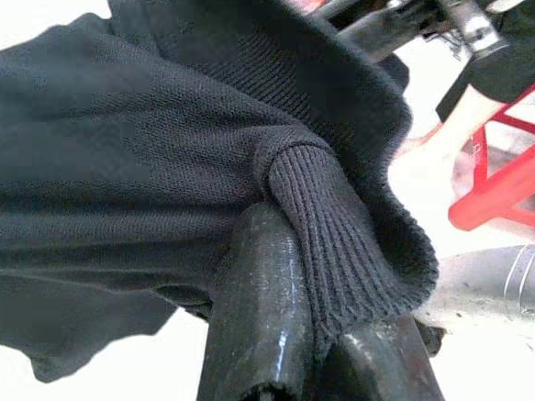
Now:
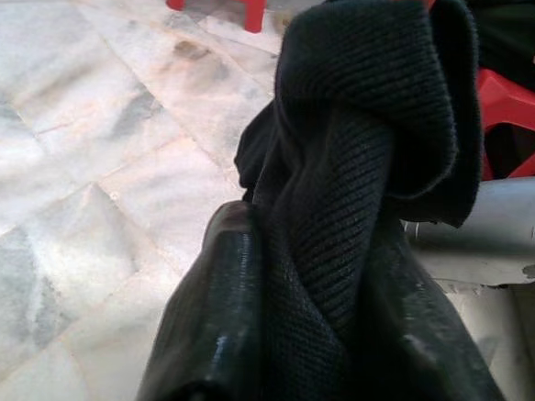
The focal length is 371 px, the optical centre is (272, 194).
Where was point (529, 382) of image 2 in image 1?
out of view
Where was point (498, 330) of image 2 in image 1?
out of view
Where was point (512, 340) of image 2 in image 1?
out of view
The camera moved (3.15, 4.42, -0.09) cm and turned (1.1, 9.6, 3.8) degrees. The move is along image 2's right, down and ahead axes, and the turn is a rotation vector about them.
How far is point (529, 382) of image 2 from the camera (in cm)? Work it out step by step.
Match in image 1: out of view, so can't triangulate
Estimated depth ~ 95.3 cm
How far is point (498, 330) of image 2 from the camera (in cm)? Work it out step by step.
Match in image 1: out of view, so can't triangulate
Estimated depth ~ 102.4 cm
